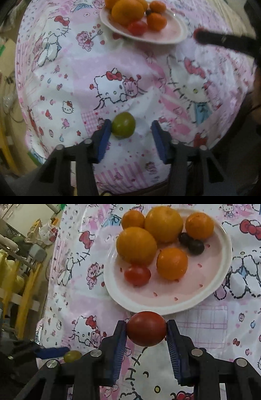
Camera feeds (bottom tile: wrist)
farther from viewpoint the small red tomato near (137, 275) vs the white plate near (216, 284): The small red tomato.
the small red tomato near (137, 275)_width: 4.0 cm.
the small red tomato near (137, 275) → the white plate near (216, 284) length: 10.8 cm.
